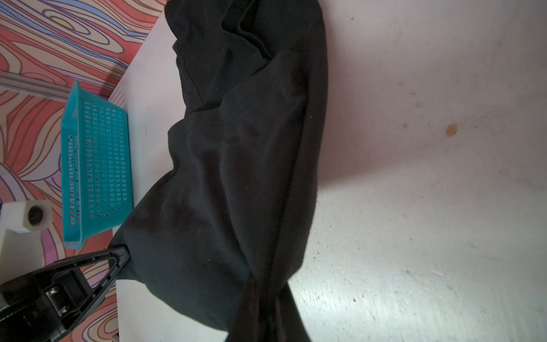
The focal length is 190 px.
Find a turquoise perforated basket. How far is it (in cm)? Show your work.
Pixel: (95, 162)
Edges: (94, 95), (98, 233)
Apparent size = √((98 − 94)² + (233 − 95)²) = 138 px
Actual size ≈ 30.5 cm
Depth = focal length × actual size / apparent size = 190 × 30.5 / 138 = 42.0 cm
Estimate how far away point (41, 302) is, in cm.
19.1
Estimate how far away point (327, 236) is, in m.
0.184
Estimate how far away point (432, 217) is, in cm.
13.7
